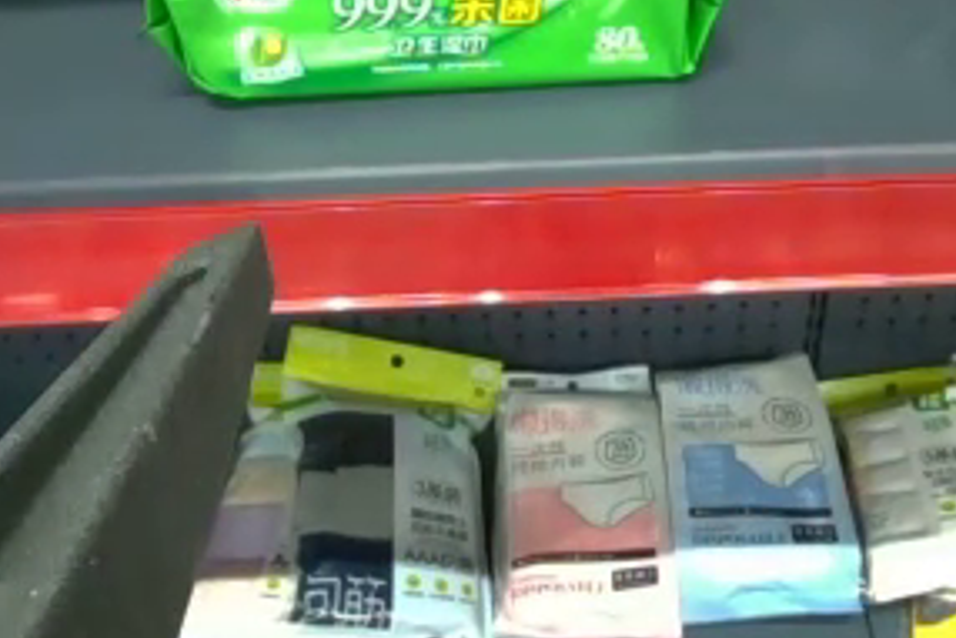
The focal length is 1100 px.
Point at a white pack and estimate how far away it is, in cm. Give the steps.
Pixel: (583, 482)
Endpoints: (499, 506), (666, 506)
Apparent span = 666 − 499 = 167 px
Physical span ≈ 11.2 cm
Distance = focal length × physical span / apparent span = 1100 × 11.2 / 167 = 73.8 cm
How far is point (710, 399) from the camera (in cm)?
78.4
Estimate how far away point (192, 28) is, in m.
0.384
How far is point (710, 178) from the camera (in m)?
0.369
